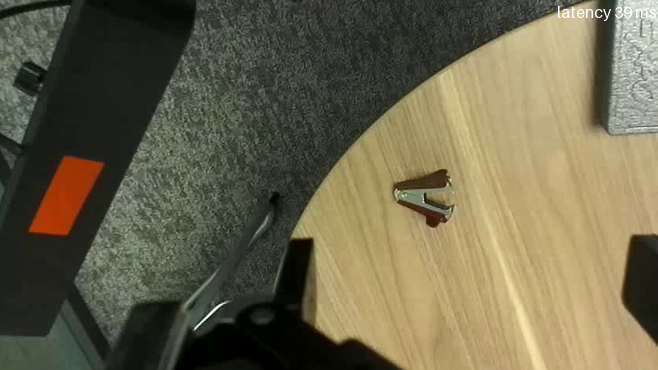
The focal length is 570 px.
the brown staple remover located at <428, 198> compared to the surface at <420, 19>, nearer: the brown staple remover located at <428, 198>
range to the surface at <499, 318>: 597 millimetres
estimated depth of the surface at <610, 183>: 517 millimetres
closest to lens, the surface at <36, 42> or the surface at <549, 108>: the surface at <549, 108>
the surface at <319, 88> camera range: 1346 millimetres
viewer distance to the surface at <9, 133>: 1484 millimetres
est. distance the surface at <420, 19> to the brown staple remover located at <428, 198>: 783 millimetres
